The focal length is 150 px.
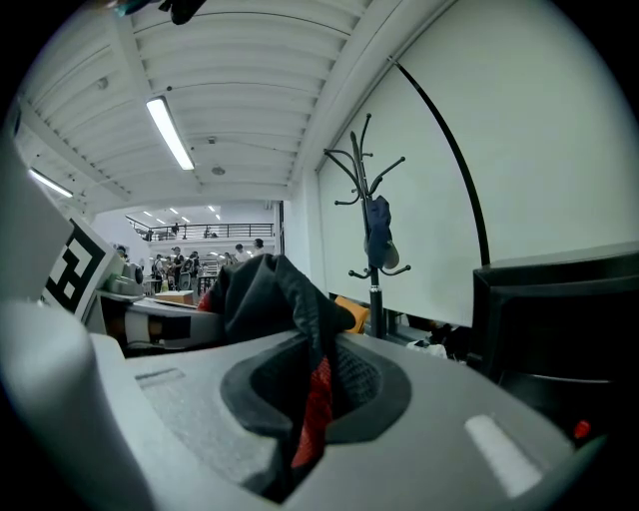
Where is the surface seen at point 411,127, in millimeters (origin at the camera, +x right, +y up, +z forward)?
(554, 773, 674)

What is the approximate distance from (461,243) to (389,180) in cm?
61.5

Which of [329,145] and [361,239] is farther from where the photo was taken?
[329,145]

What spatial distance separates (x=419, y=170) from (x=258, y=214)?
16.660 feet

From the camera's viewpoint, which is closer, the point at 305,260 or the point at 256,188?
the point at 305,260

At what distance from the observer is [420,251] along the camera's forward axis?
743 millimetres

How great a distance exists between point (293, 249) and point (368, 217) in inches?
101.69

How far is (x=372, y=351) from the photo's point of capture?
7.2 cm

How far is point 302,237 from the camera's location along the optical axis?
2301mm

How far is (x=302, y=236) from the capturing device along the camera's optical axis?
2299 millimetres

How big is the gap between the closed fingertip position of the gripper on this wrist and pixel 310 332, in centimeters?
1.7

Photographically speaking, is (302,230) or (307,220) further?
(302,230)

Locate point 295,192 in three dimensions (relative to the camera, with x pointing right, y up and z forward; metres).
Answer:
(-0.501, 1.194, 2.772)

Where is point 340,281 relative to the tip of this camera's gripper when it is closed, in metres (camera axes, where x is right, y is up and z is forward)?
(0.225, -0.255, 1.513)

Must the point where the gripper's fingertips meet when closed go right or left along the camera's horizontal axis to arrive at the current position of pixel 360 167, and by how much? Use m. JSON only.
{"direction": "right", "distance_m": 0.184}

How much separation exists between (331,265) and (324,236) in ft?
1.415

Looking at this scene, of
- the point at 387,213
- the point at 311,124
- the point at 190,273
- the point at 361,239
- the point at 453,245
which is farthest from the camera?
the point at 190,273

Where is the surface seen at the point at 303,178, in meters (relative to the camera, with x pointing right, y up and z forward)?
(-0.273, 1.152, 2.145)

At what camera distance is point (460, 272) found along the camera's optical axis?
1.759 feet

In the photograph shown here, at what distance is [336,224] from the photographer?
1.670m

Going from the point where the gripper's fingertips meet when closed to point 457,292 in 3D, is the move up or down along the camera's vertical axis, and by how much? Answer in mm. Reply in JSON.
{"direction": "down", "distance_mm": 128}

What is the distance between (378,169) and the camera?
1000mm

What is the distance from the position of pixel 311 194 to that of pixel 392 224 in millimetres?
1501

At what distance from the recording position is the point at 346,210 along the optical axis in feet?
4.805

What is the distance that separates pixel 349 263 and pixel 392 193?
76.3 cm

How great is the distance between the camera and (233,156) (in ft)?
6.384

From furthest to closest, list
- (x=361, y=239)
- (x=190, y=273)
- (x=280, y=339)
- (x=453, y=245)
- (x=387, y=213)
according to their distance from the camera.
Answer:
(x=190, y=273)
(x=361, y=239)
(x=453, y=245)
(x=387, y=213)
(x=280, y=339)
